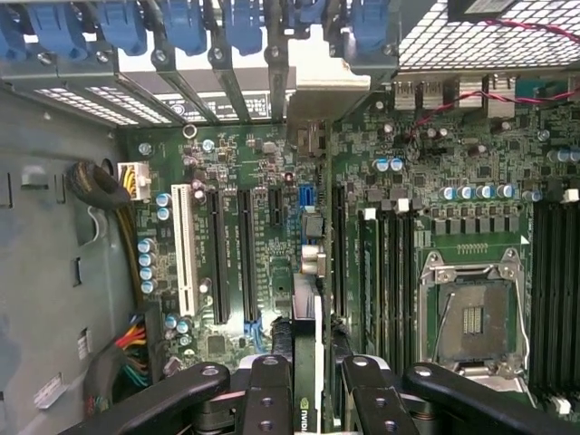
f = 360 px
How far off is the gpu at (308, 313) from the green motherboard at (227, 163)? Measure in mm. Return JSON.
=> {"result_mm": 135}
Between the gpu at (308, 313) and point (450, 182), what's closest to the camera? Return JSON.
=> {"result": "gpu at (308, 313)"}
Along the viewing direction, how far away is point (550, 86)? Measure in mm. Return JSON.
=> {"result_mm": 231}
How far is the open processor socket at (471, 313) to point (487, 140)? Measure in mm. Return JSON.
=> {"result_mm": 121}
Would the green motherboard at (227, 163) be farther from the viewpoint than point (393, 25)? Return JSON.
=> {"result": true}
If I'm looking through this camera, how far away is the open processor socket at (471, 313)? Measure in mm. Return JSON.
=> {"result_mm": 252}
Tell me the distance from the viewpoint to point (157, 369). Measure in mm. Return JSON.
=> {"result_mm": 231}
